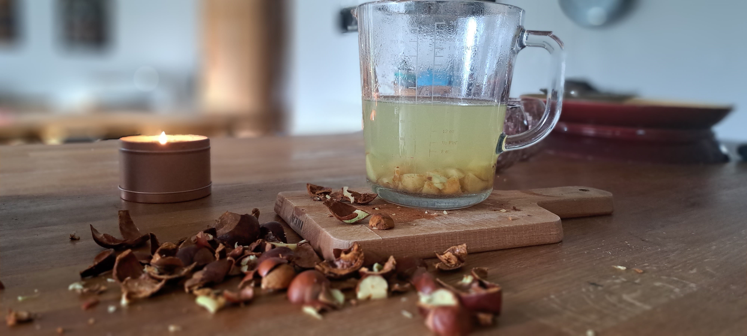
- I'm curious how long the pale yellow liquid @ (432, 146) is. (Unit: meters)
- Approximately 0.087 m.
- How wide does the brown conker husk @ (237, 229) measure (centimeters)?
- I'd put it at 2.6 cm.
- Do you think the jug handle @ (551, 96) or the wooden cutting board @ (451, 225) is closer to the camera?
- The wooden cutting board is in front.
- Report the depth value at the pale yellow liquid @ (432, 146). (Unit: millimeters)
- 468 mm, roughly.
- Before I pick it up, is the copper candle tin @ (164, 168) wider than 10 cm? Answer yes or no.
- No
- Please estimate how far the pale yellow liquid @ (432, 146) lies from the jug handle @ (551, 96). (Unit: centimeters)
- Estimated: 10.5 cm.
